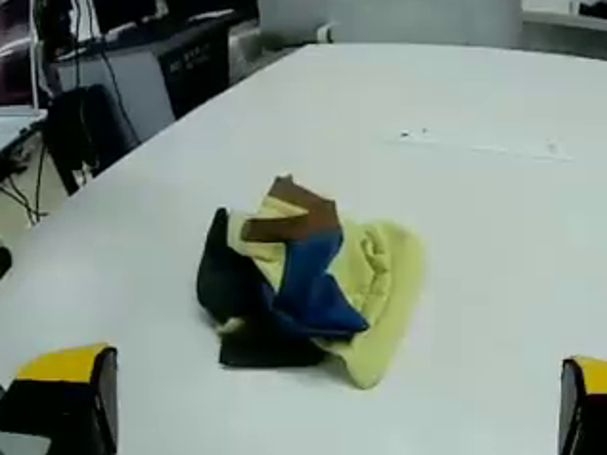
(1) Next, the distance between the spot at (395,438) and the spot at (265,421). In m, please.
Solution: ~0.10 m
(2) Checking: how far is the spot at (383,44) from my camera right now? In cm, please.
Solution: ~110 cm
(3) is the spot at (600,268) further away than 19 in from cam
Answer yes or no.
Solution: No
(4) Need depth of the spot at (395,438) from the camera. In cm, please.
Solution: ~25 cm
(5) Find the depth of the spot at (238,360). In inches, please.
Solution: ~13 in
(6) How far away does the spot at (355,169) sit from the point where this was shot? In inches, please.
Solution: ~21 in
